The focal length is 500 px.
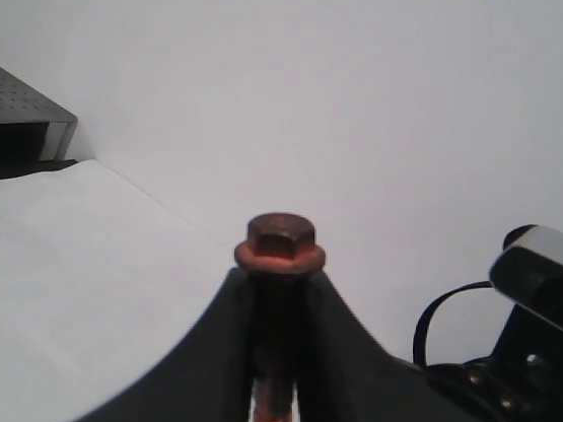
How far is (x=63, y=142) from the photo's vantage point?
778 mm

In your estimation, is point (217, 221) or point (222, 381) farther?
point (217, 221)

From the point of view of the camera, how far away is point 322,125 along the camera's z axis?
2.081ft

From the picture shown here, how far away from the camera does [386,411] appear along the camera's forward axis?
0.222 ft

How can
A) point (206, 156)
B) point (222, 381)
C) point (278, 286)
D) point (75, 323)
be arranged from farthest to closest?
point (206, 156) → point (75, 323) → point (278, 286) → point (222, 381)

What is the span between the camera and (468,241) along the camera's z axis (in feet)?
1.981

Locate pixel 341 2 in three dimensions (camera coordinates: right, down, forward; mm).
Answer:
(72, -250, 590)

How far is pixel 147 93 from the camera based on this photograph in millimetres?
718

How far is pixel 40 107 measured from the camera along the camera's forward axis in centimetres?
74.8

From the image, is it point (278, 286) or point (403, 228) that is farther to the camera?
point (403, 228)

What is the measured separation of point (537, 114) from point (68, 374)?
0.529 meters

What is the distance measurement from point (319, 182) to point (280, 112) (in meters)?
0.105

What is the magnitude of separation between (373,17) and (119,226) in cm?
41.7

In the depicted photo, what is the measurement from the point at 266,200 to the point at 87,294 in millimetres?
261

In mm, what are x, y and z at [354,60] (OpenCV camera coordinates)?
(89, -183, 600)

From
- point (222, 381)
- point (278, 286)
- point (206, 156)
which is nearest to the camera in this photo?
point (222, 381)

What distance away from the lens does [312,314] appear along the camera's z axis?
0.097 m

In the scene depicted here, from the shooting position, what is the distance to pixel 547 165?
55.2cm

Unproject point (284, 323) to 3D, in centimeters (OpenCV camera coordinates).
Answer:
(0.1, 2.3, 10.7)

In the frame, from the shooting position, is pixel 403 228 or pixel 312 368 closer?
pixel 312 368

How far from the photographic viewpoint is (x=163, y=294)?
23.30 inches

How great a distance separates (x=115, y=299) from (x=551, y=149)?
49.7cm

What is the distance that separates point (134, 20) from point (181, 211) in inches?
11.12
